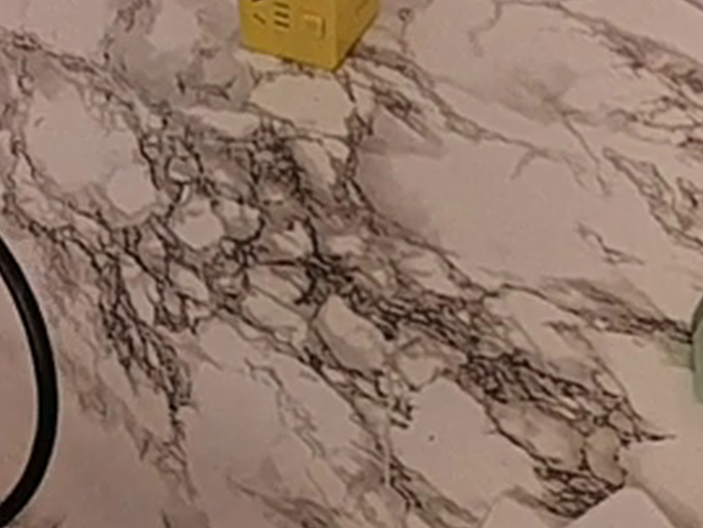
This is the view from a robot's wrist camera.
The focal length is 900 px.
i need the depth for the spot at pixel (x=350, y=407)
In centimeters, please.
~35.7 cm

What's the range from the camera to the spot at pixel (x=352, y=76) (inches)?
~18.8 in

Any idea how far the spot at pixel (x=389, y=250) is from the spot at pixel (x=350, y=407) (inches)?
~3.2 in

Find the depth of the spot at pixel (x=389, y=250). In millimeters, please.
~405 mm

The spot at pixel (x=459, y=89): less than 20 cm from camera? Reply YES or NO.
NO

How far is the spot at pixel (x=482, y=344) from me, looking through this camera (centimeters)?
~37.6 cm

